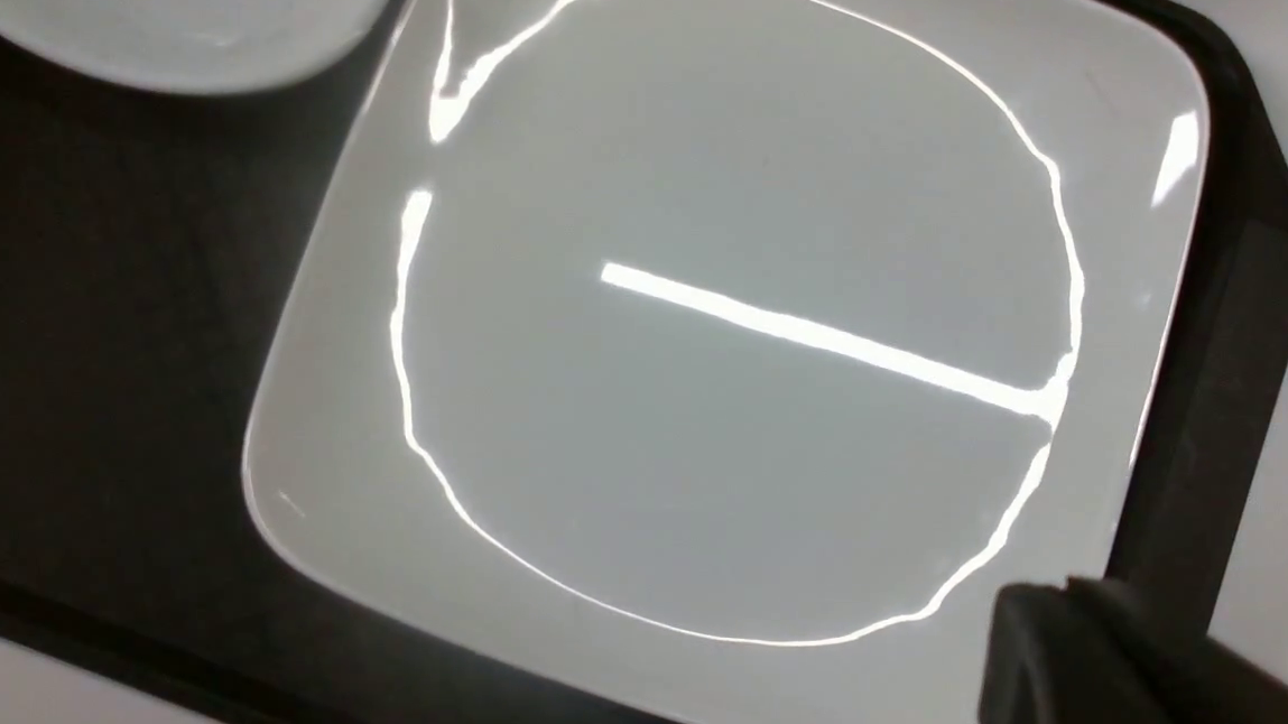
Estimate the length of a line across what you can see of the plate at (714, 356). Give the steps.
Actual span ≈ 25.9 cm
Edge pixels: (330, 190), (1139, 435)
Span in the image = √((1139 − 330)² + (435 − 190)²) = 845 px
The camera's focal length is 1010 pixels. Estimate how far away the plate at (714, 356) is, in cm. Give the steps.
Distance = focal length × actual span ÷ span in the image = 1010 × 25.9 ÷ 845 = 31.0 cm
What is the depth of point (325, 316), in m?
0.30
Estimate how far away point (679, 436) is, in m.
0.31
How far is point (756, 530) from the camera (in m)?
0.30
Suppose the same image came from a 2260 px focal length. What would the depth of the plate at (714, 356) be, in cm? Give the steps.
Distance = focal length × actual span ÷ span in the image = 2260 × 25.9 ÷ 845 = 69.3 cm
